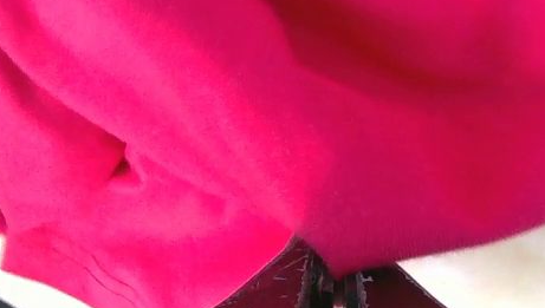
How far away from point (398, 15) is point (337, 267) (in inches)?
3.26

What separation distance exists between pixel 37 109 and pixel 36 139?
1.1 cm

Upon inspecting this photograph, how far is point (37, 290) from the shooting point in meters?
0.28

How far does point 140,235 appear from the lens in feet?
0.69

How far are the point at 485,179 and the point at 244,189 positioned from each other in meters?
0.07

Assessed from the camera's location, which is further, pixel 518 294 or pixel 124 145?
pixel 124 145

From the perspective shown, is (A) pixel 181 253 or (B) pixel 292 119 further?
(A) pixel 181 253

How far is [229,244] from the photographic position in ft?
0.61

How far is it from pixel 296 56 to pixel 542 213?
83 millimetres

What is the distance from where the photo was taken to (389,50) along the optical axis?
5.89 inches

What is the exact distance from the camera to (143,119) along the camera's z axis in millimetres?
166

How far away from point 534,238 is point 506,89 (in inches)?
2.04

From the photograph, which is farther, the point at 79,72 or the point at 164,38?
the point at 79,72

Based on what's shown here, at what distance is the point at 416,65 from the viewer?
14.8 centimetres

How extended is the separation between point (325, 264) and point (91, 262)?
0.16 meters

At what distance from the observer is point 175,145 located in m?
0.16

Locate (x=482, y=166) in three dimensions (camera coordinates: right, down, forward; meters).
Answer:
(0.059, 0.004, 0.136)

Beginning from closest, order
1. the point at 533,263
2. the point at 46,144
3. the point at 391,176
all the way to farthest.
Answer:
the point at 391,176
the point at 533,263
the point at 46,144

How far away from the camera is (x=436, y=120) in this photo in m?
0.14

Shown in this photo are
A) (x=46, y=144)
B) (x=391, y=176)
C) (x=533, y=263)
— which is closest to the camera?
(x=391, y=176)

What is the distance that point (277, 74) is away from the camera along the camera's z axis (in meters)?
0.14

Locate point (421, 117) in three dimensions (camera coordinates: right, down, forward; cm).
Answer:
(4.3, -1.0, 14.2)

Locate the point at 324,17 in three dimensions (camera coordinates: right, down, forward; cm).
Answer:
(1.6, -4.1, 15.3)
